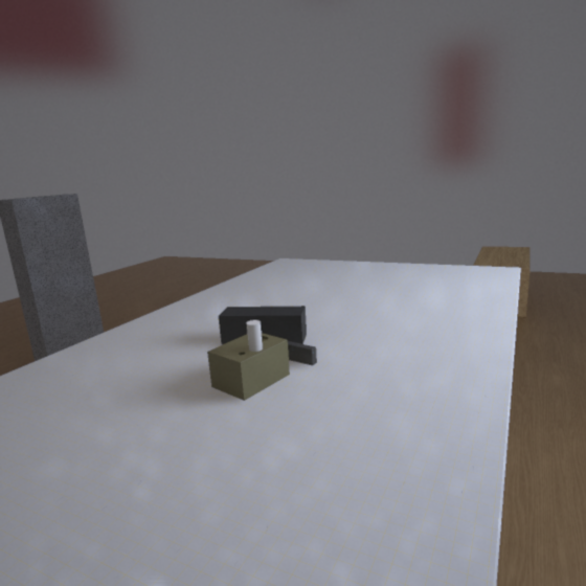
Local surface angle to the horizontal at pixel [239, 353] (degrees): 1
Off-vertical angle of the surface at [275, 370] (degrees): 0
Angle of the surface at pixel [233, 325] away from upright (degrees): 0
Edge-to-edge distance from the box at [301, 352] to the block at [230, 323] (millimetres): 44
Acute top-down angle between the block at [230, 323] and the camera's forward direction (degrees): 80
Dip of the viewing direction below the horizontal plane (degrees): 16
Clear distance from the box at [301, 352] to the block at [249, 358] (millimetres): 36
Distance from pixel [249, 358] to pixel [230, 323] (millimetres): 202
